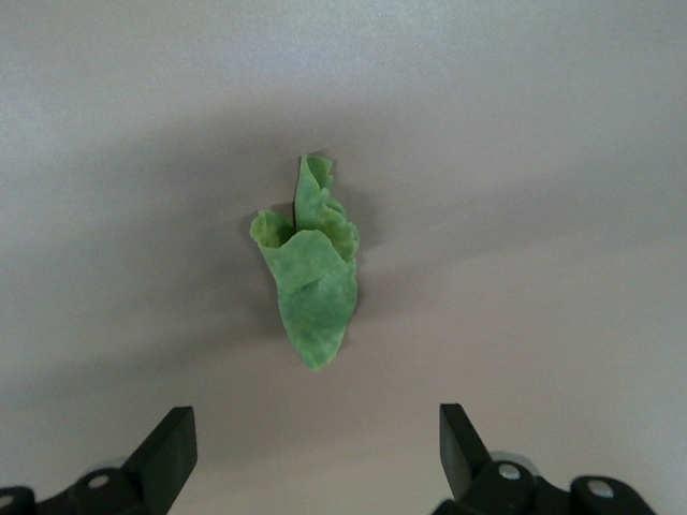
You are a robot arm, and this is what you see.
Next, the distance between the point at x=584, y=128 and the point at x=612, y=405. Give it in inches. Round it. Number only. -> 9
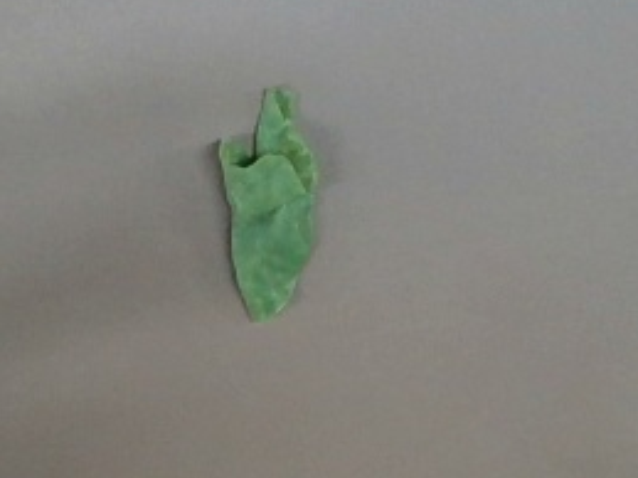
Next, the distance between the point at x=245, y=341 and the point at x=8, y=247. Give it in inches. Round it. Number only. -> 6
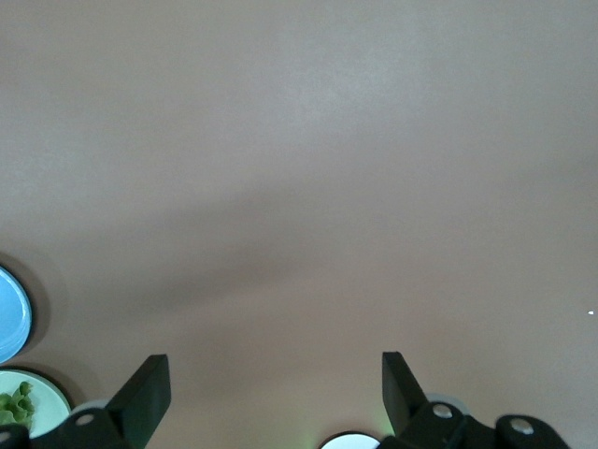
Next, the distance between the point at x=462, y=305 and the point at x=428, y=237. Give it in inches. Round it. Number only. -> 6
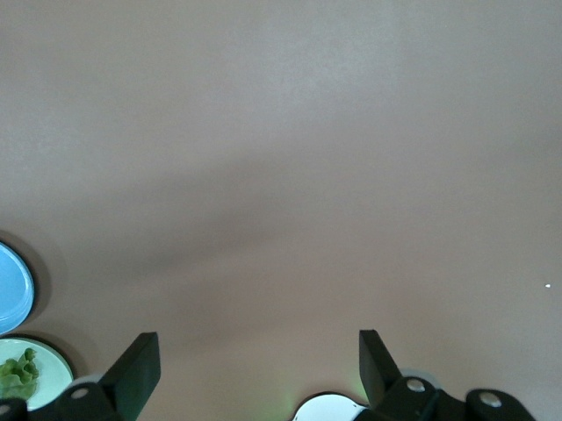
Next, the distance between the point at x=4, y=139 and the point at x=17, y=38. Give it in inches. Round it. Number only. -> 6
